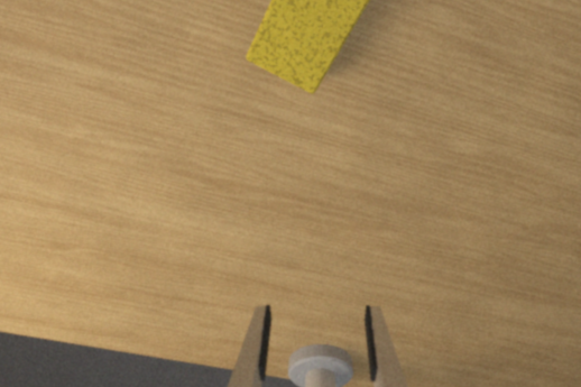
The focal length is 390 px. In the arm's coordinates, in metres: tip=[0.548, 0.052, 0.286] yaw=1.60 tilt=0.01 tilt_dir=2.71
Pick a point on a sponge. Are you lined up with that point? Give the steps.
Sponge: at (311, 15)
Where the gripper would land: (317, 79)
Offset right in the picture: about -0.005 m
Offset up in the picture: about 0.054 m
Picture right, in the arm's axes = (cos(yaw), sin(yaw)) = (cos(1.60), sin(1.60)) = (-0.029, 1.000)
Picture up, in the arm's axes = (-sin(yaw), cos(yaw)) = (-1.000, -0.029)
Move = offset right * picture right + offset up * picture up = -0.005 * (-0.029, 1.000) + 0.054 * (-1.000, -0.029) = (-0.054, -0.007) m
Goal = tip + move = (0.548, 0.052) + (-0.054, -0.007) = (0.494, 0.045) m
Distance to move = sqrt((-0.054)^2 + (-0.007)^2) = 0.054 m
Lined up (within 0.02 m)? 0.054 >= 0.02, so no
